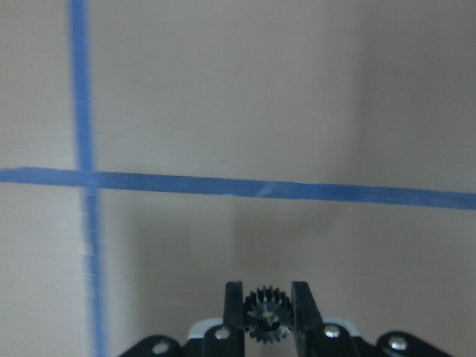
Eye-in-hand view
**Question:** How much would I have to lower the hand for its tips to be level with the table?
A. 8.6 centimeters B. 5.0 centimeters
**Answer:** B.

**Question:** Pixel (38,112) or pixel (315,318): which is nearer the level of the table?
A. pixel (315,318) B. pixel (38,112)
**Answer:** B.

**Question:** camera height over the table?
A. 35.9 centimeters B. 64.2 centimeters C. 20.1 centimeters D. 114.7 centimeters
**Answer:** C.

